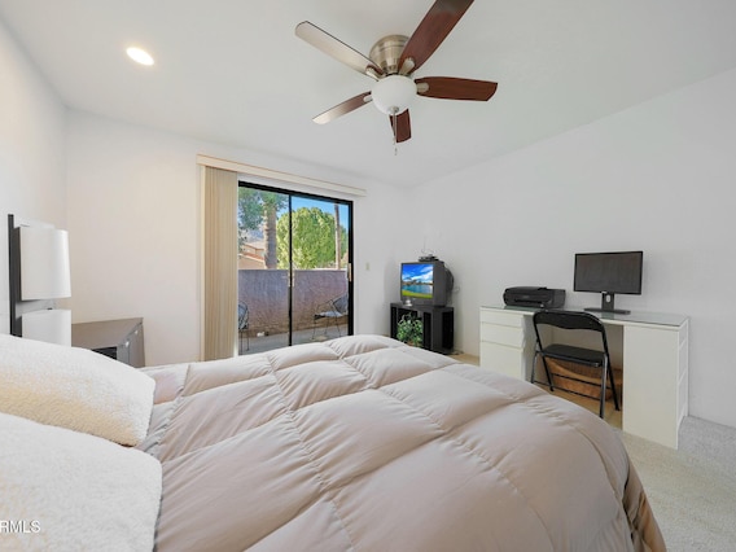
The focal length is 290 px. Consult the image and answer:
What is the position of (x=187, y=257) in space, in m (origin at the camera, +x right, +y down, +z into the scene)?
(-1.79, -0.19, 2.78)

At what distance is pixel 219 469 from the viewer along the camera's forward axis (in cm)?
65

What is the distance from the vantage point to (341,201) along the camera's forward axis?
4.01 meters

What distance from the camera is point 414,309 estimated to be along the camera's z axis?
12.7ft

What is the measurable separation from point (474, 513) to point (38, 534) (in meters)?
0.69

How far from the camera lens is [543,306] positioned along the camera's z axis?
9.05 feet

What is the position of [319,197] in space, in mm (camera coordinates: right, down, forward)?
(-655, -1045, 3781)

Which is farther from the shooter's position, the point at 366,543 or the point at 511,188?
the point at 511,188

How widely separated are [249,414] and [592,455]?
1.03 metres

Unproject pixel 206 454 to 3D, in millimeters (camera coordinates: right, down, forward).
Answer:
(-411, 452, 715)

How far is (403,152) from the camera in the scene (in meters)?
3.20

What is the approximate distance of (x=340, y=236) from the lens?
405cm

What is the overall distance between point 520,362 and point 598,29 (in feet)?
7.97

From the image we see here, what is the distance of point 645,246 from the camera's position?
2391 millimetres

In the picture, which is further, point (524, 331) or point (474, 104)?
point (524, 331)

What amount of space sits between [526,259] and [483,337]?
3.26 feet

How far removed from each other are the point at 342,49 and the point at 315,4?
10.5 inches

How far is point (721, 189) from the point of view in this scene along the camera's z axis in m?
2.07

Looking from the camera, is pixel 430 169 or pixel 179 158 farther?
pixel 430 169

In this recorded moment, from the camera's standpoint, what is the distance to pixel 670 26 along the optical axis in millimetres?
1612

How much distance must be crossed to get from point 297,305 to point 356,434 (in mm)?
3054

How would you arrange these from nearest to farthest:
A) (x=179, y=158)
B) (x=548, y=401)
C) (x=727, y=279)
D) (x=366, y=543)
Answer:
(x=366, y=543) < (x=548, y=401) < (x=727, y=279) < (x=179, y=158)

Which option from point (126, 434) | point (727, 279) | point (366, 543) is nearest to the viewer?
point (366, 543)
